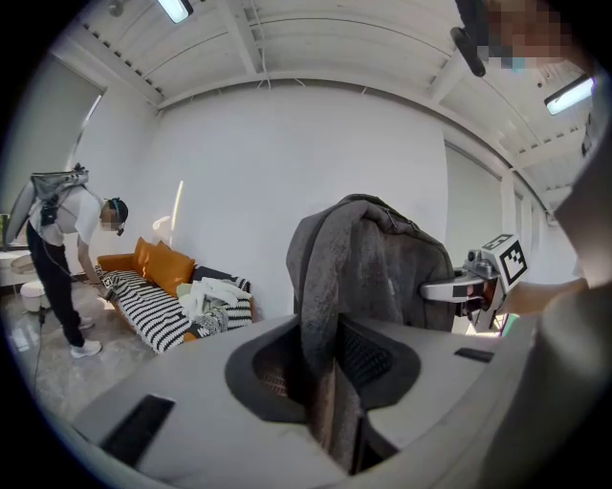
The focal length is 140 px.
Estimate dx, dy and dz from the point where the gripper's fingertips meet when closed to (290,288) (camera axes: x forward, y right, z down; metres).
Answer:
(0.990, -0.186, 0.330)

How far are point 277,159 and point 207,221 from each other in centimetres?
83.6

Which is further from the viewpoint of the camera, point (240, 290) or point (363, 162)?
point (363, 162)

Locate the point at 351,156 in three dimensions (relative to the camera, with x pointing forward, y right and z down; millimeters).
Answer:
(1083, 323, -708)

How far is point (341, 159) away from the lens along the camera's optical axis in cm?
108.7

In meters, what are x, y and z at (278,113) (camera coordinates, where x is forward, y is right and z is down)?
(1.116, -0.332, -1.250)

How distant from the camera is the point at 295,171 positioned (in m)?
1.106

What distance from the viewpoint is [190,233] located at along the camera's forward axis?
114.4cm

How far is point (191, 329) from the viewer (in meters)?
0.509

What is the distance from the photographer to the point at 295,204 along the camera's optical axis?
1.103 metres

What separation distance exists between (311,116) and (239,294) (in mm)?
1636

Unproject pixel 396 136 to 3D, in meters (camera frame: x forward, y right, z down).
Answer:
(1.060, 0.782, -0.982)

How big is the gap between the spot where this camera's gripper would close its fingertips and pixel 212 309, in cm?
92.1

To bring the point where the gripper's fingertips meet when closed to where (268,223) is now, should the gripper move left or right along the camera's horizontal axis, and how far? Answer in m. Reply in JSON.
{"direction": "left", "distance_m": 0.361}

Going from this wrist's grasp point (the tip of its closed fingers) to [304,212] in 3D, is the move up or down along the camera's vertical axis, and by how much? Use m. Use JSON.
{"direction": "up", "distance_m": 0.272}

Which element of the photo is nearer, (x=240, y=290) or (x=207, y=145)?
(x=240, y=290)

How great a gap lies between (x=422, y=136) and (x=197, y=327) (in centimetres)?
228.3

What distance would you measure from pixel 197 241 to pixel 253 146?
1.023m

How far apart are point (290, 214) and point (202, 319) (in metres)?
0.897

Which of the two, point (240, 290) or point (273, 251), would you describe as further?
point (273, 251)

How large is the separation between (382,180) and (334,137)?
1.847 feet

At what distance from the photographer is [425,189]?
105.0cm

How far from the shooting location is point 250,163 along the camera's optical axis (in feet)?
3.694

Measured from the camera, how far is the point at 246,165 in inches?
44.38

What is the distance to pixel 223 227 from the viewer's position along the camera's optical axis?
113.1cm
